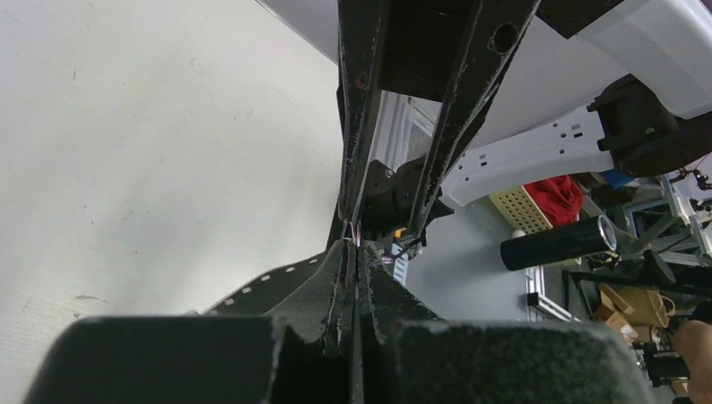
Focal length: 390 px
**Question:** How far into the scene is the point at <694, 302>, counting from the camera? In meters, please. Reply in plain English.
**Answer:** Its depth is about 3.578 meters.

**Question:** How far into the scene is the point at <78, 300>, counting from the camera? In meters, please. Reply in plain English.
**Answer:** Its depth is about 0.348 meters.

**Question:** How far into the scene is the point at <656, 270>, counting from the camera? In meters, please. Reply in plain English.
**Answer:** Its depth is about 3.010 meters.

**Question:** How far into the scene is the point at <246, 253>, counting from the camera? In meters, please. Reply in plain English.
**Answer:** Its depth is about 0.466 meters.

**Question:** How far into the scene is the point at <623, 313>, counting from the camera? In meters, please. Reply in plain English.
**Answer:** Its depth is about 3.339 meters.

